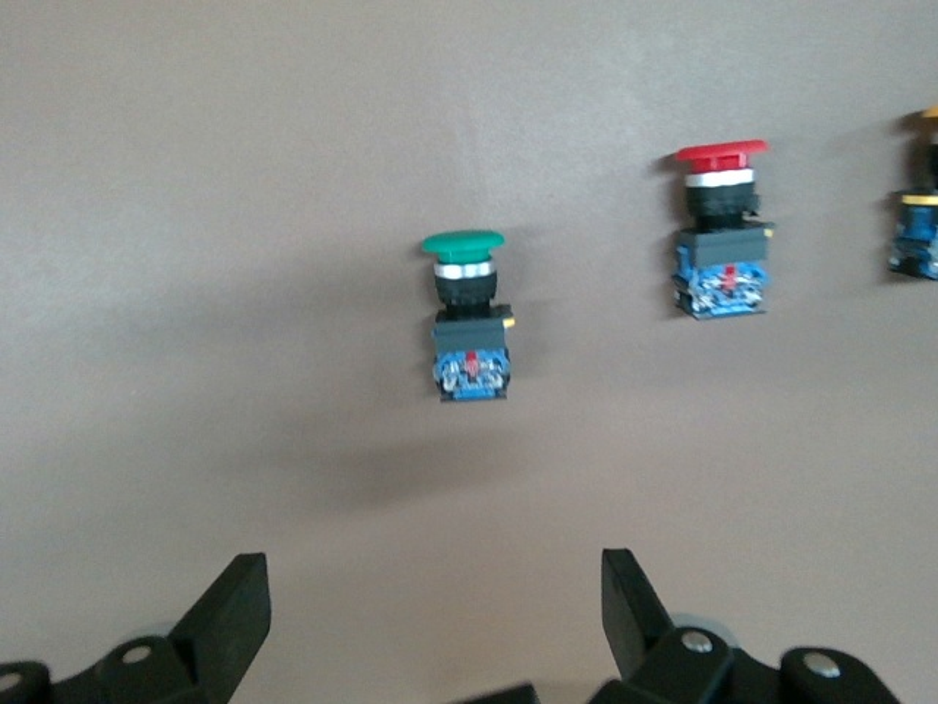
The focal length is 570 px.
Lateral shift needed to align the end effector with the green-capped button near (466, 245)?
right: 0.4 in
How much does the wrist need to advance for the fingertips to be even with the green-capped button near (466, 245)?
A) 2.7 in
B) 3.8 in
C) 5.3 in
B
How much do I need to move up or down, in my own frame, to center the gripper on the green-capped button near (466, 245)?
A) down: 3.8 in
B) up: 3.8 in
B
